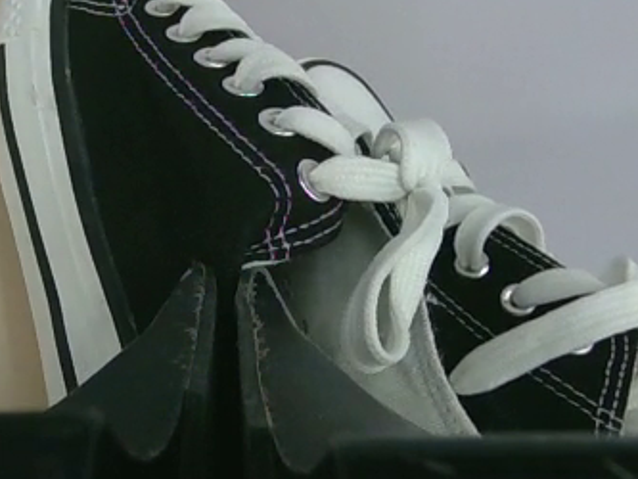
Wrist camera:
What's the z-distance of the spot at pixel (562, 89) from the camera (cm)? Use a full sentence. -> The camera sees the spot at pixel (562, 89) at a depth of 49.7 centimetres.
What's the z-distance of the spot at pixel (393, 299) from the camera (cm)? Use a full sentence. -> The camera sees the spot at pixel (393, 299) at a depth of 15.7 centimetres.
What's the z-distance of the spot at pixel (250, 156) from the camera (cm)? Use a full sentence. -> The camera sees the spot at pixel (250, 156) at a depth of 16.2 centimetres.
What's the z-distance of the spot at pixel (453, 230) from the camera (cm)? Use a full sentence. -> The camera sees the spot at pixel (453, 230) at a depth of 22.4 centimetres.
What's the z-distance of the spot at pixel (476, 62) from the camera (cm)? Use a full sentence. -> The camera sees the spot at pixel (476, 62) at a depth of 46.8 centimetres.
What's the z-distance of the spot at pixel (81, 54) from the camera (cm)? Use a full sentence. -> The camera sees the spot at pixel (81, 54) at a depth of 18.4 centimetres.
